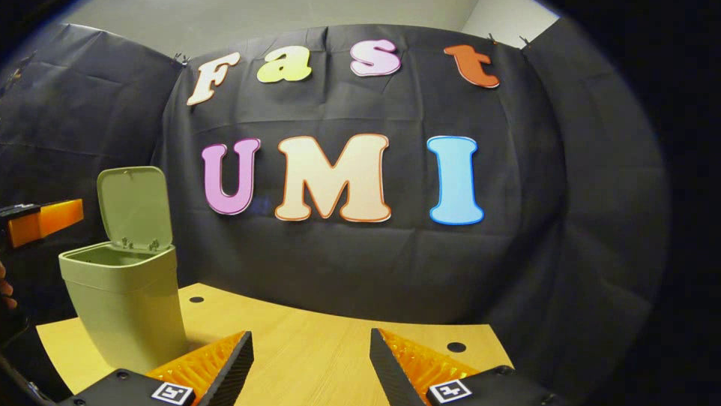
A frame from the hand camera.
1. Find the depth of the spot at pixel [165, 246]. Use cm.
35.5 cm
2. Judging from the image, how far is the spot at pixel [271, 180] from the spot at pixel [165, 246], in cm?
46.2 cm
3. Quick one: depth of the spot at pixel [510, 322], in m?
0.627 m
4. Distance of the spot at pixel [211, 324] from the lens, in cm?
51.0 cm
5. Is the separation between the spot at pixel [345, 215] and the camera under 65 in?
Yes
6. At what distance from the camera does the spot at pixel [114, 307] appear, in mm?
179 mm
